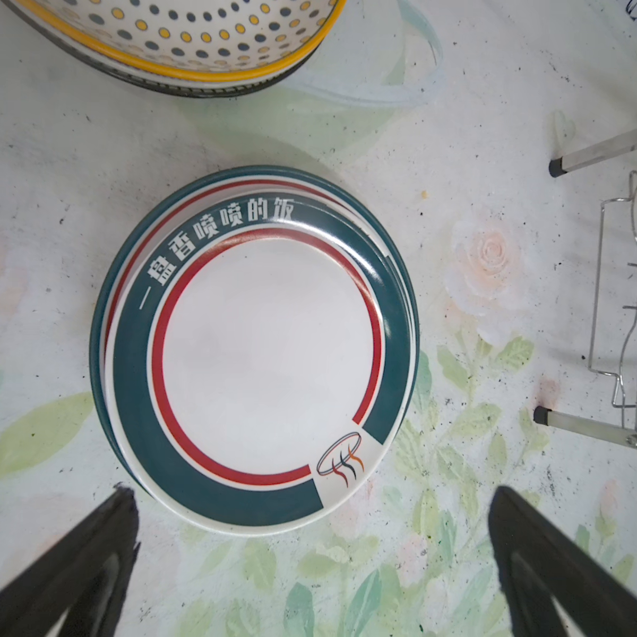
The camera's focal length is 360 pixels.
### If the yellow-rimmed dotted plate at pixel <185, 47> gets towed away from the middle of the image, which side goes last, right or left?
right

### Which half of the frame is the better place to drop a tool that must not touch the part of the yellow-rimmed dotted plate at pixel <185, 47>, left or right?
right

